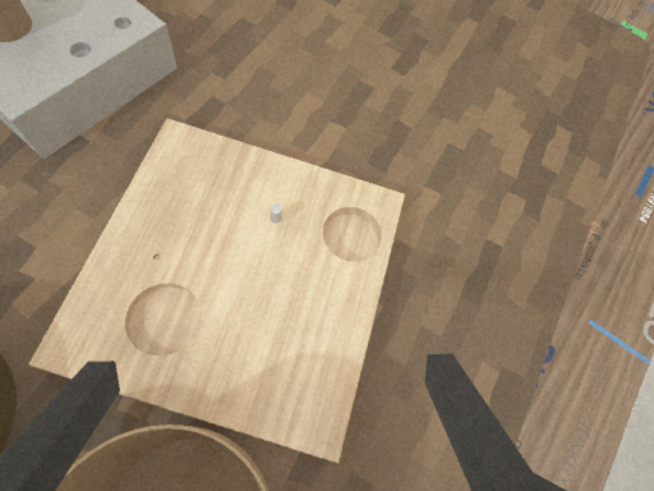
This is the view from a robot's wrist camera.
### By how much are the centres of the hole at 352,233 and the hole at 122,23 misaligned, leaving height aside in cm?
21.4

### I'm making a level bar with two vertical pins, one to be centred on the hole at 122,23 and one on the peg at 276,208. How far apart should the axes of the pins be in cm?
17.2

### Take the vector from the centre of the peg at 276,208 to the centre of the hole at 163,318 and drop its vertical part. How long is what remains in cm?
9.1

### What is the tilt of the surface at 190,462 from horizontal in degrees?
0

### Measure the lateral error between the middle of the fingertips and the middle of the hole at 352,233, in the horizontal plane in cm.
11.2

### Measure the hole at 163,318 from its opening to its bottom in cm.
0.8

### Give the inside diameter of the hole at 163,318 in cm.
4.2

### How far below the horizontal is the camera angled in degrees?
66

